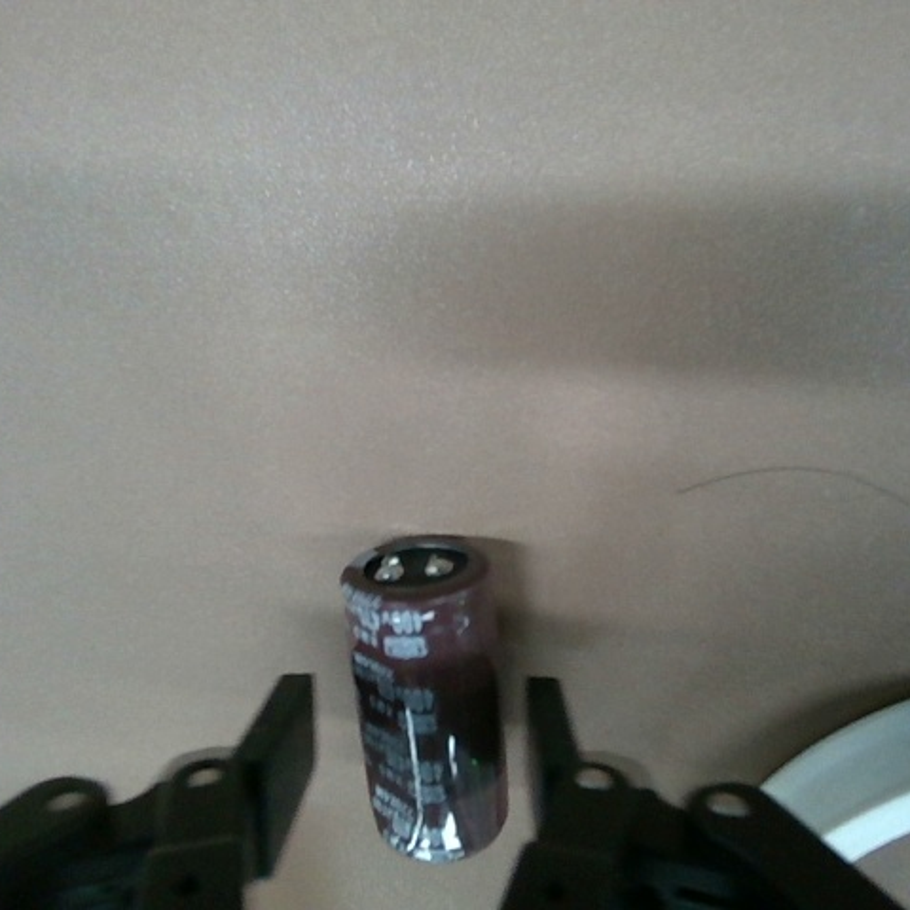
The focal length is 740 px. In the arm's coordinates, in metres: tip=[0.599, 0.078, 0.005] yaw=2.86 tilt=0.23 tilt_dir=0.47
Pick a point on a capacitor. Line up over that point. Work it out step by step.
Capacitor: pixel (423, 700)
Spot straight below the gripper: (416, 740)
Gap right in the image ≈ 0.006 m
Gap up in the image ≈ 0.022 m
Image right, in the arm's axes = (cos(yaw), sin(yaw)) = (cos(2.86), sin(2.86)) = (-0.961, 0.278)
Image up, in the arm's axes = (-sin(yaw), cos(yaw)) = (-0.278, -0.961)
Move = gap right × image right + gap up × image up = 0.006 × (-0.961, 0.278) + 0.022 × (-0.278, -0.961) = (-0.012, -0.019) m
New position = tip + move = (0.599, 0.078) + (-0.012, -0.019) = (0.587, 0.059) m
Length of the move = √((-0.012)² + (-0.019)²) = 0.022 m
Already lined up (within 0.02 m)? 0.022 ≥ 0.02, so no
